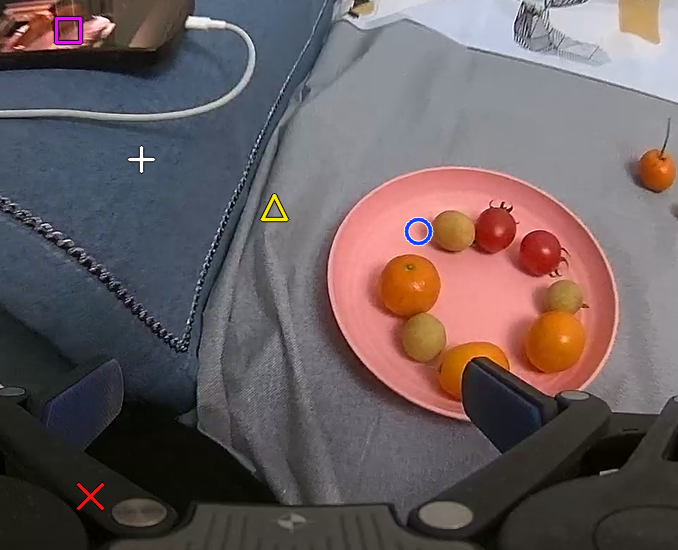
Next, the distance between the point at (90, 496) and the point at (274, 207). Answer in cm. My estimate is 30.4 centimetres.
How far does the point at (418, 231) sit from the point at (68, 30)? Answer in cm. 27.3 centimetres
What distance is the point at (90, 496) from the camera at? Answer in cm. It's about 6.2 centimetres away.
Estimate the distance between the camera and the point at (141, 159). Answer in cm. Close to 24.7 centimetres.
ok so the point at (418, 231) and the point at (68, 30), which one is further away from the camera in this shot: Probably the point at (418, 231).
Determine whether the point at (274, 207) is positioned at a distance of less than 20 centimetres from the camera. No
